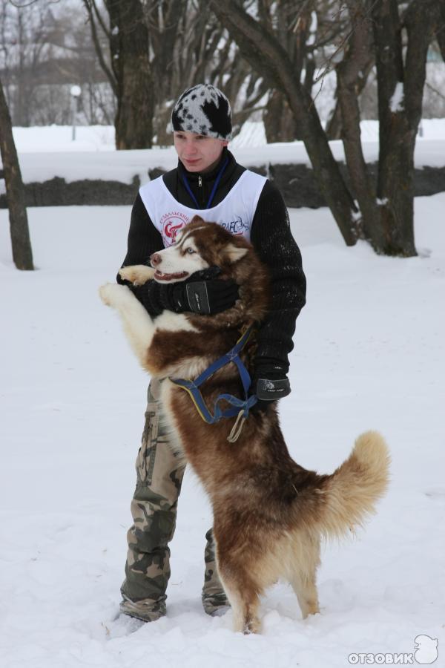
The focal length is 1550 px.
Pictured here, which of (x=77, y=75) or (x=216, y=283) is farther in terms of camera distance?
(x=77, y=75)

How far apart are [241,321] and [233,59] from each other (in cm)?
3640

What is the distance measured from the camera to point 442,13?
67.8 feet

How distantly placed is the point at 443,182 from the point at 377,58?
13.0ft

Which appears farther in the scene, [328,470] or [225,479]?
[328,470]

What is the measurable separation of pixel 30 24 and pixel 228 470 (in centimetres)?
6552

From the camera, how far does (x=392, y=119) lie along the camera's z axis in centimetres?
2027

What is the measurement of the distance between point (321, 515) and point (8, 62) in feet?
228

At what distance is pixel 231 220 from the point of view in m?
6.48

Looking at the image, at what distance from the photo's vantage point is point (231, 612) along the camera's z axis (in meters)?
6.30

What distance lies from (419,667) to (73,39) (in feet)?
216

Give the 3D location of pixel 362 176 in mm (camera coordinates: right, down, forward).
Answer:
(1820, -2052, 20203)

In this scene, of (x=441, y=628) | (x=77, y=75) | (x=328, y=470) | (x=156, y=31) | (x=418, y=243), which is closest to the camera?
(x=441, y=628)

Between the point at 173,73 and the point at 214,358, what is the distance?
32.1 meters

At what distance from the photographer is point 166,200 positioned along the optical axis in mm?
6582

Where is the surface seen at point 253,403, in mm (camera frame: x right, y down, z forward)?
(121, 272, 6094)

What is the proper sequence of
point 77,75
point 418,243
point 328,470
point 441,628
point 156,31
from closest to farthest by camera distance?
1. point 441,628
2. point 328,470
3. point 418,243
4. point 156,31
5. point 77,75

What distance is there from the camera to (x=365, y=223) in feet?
67.7

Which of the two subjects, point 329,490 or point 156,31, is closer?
point 329,490

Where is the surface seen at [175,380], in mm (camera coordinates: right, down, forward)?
(-193, 190, 6363)

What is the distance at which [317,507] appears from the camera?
588 centimetres

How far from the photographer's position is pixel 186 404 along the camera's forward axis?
6.34m

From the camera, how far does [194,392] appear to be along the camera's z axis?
6.20m
